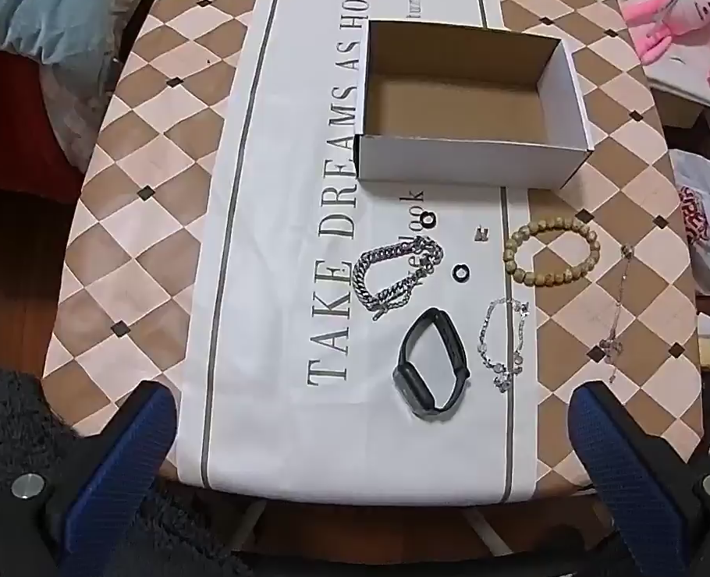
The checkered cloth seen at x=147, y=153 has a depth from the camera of 396 mm.
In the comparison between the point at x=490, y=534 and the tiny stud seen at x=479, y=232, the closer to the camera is the tiny stud seen at x=479, y=232.
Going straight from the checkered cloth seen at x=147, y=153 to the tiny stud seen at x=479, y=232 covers 302 mm.
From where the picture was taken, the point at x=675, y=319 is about 356 mm away.
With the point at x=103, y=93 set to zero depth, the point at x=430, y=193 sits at -91 mm.
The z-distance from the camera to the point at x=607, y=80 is 422 mm.
